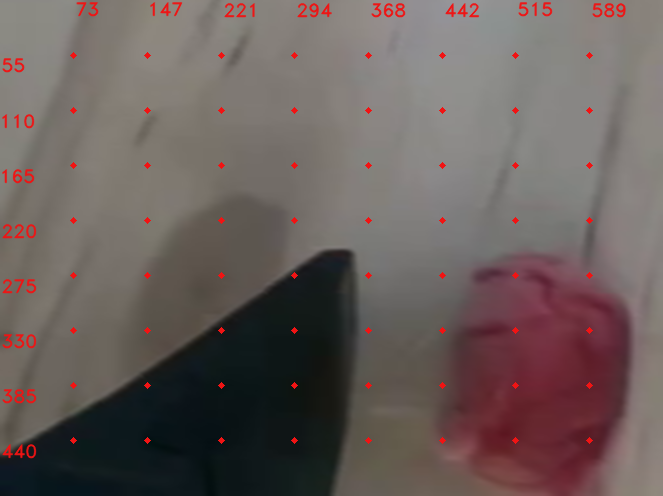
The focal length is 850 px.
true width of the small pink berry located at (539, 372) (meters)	0.020
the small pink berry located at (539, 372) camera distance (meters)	0.091
